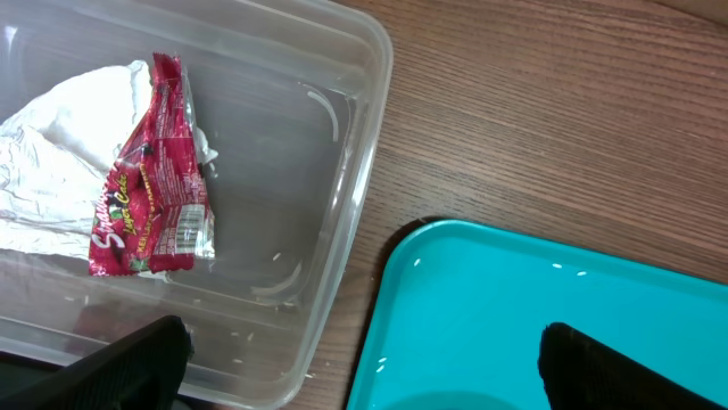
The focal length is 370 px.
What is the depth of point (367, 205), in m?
0.27
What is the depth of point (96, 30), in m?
0.25
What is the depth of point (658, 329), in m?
0.28
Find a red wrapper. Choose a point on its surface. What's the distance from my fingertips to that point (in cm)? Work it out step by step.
Where the fingertips would meet: pixel (361, 337), depth ≈ 9.5 cm
Red wrapper: pixel (155, 220), depth ≈ 22.4 cm
Forward = object depth − fingertip depth = 22.4 − 9.5 = 12.9 cm
Right of the fingertips ≈ -12.7 cm
Down from the fingertips ≈ -2.5 cm
Straight-line distance = √(forward² + right² + down²) = √(12.9² + (-12.7)² + (-2.5)²) = 18.3 cm
